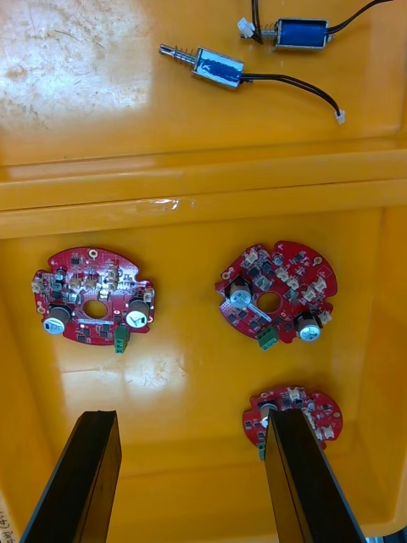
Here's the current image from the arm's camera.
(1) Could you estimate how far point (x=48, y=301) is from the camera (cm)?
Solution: 25.4
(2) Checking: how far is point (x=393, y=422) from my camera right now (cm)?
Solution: 26.7
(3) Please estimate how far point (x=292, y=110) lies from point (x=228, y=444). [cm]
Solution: 30.2
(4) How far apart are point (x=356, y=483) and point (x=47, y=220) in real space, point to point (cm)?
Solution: 35.7
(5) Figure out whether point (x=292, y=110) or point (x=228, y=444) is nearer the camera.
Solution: point (x=292, y=110)
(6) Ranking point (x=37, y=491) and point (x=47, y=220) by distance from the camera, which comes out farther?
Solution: point (x=37, y=491)
